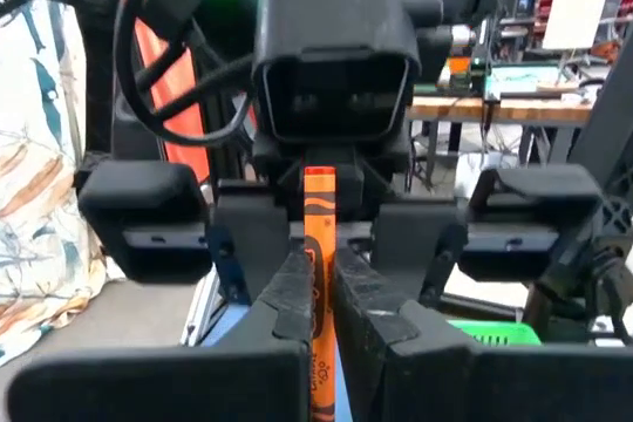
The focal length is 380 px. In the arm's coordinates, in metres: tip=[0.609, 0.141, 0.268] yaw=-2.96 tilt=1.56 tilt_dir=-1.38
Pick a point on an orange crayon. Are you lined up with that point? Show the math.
Orange crayon: at (320, 179)
Where the gripper would land, going straight down: (321, 274)
Offset right in the image ≈ 0.001 m
Offset up in the image ≈ 0.005 m
Image right, in the arm's axes = (cos(yaw), sin(yaw)) = (cos(-2.96), sin(-2.96)) = (-0.984, -0.181)
Image up, in the arm's axes = (-sin(yaw), cos(yaw)) = (0.181, -0.984)
Move = offset right × image right + offset up × image up = 0.001 × (-0.984, -0.181) + 0.005 × (0.181, -0.984) = (0.000, -0.005) m
Goal = tip + move = (0.609, 0.141) + (0.000, -0.005) = (0.609, 0.136) m
Distance to move = √(0.000² + (-0.005)²) = 0.005 m
Lined up (within 0.02 m)? 0.005 < 0.02, so yes
